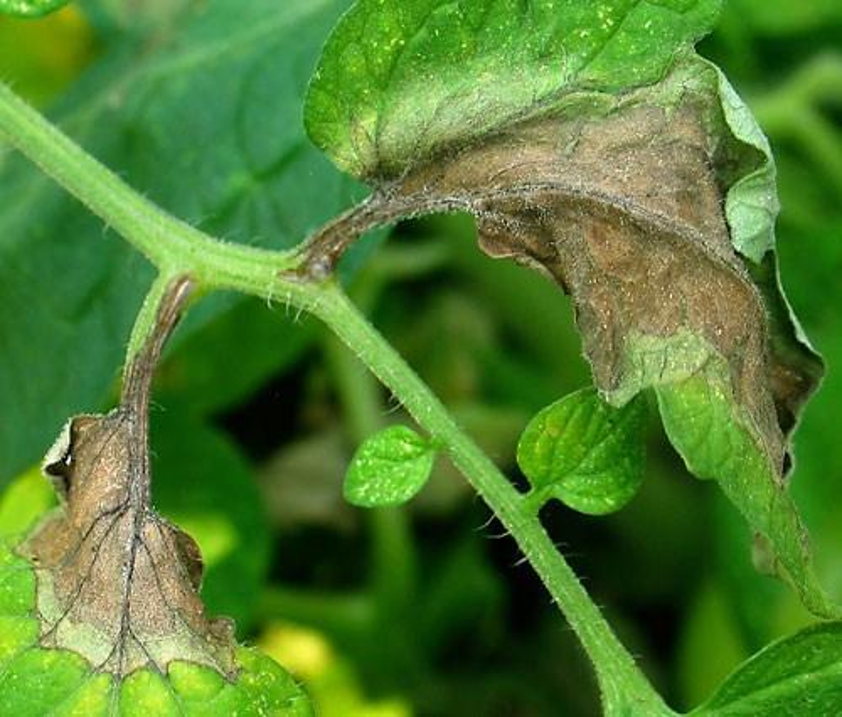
the small green leaflet near 585,451 width (real) = 1.2 centimeters.
the leaf with brown lesion near 640,275 distance to camera = 24.6 centimeters.
the small green leaflet near 585,451 distance from viewpoint = 25.3 centimeters.
